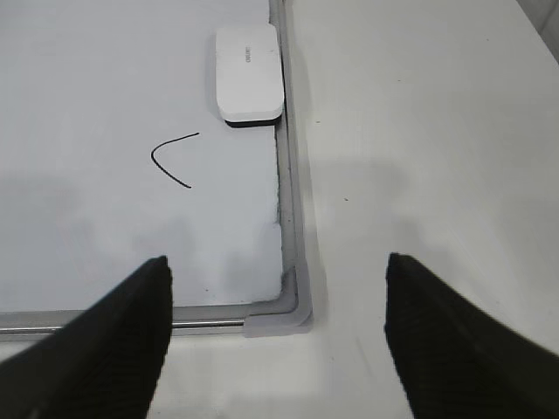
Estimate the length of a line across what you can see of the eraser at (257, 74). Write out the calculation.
Physical size ≈ 6.1 cm
Edges: (215, 78), (281, 72)
Size in pixels = √((281 − 215)² + (78 − 72)²) = 66 px
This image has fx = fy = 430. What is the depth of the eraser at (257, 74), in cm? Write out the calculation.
Distance from the camera = focal length × physical size / size in pixels = 430 × 6.1 / 66 = 39.7 cm
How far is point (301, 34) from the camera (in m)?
0.500
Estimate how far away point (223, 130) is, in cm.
39.9
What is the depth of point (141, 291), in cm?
9.6
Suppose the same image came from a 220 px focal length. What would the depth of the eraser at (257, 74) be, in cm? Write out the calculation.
Distance from the camera = focal length × physical size / size in pixels = 220 × 6.1 / 66 = 20.3 cm
